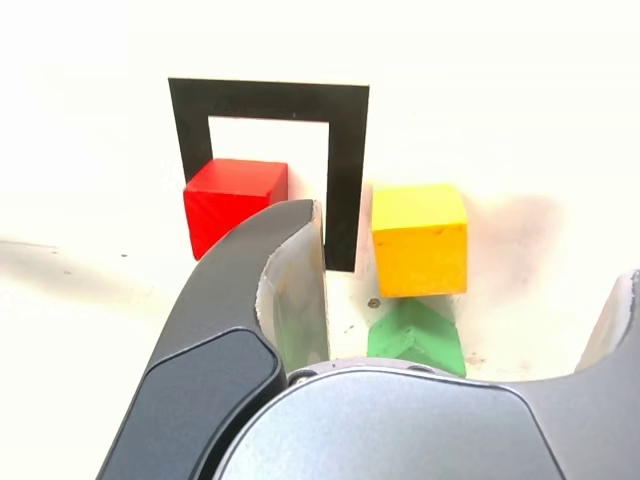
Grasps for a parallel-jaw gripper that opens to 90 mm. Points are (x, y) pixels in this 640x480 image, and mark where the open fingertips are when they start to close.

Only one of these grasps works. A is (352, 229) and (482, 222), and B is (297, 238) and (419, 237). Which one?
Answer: A

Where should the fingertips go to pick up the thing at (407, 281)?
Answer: [[355, 233], [480, 224]]

